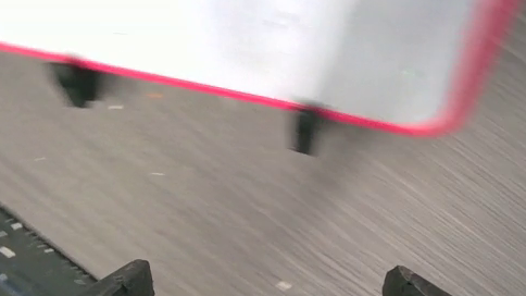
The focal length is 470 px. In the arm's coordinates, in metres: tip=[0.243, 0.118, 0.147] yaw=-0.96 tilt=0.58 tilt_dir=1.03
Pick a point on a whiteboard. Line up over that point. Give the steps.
Whiteboard: at (358, 29)
Spot straight below the gripper: (331, 168)
Offset right in the picture ≈ 0.019 m
Offset up in the picture ≈ 0.073 m
Picture right, in the arm's axes = (cos(yaw), sin(yaw)) = (cos(-0.96), sin(-0.96)) = (0.574, -0.819)
Picture up, in the arm's axes = (-sin(yaw), cos(yaw)) = (0.819, 0.574)
Move = offset right × picture right + offset up × picture up = 0.019 × (0.574, -0.819) + 0.073 × (0.819, 0.574) = (0.071, 0.026) m
Goal = tip + move = (0.243, 0.118) + (0.071, 0.026) = (0.314, 0.144) m
Distance to move = √(0.071² + 0.026²) = 0.076 m
Lined up before moving (within 0.02 m)? 0.076 ≥ 0.02, so no
